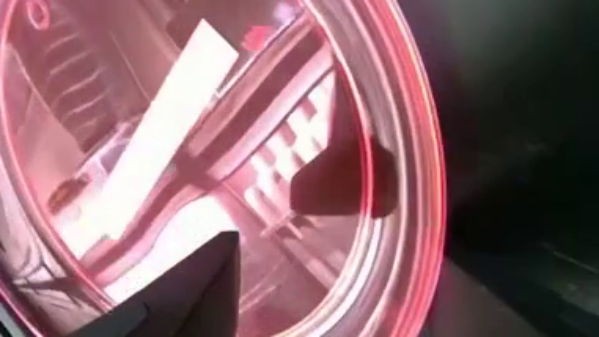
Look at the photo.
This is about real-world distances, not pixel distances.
How far is the spot at pixel (76, 292) from the spot at pixel (577, 254)? No need to be exact. Answer: around 123 mm
Depth reading at the spot at pixel (3, 85)? No need to be exact. Answer: around 131 mm
Which sits in front relative to the camera, the spot at pixel (2, 139) or the spot at pixel (518, 189)? Answer: the spot at pixel (518, 189)
does the spot at pixel (577, 254) exceed 200 mm in distance from the camera Answer: no
is the spot at pixel (76, 292) closer than 100 mm to the camera Answer: no
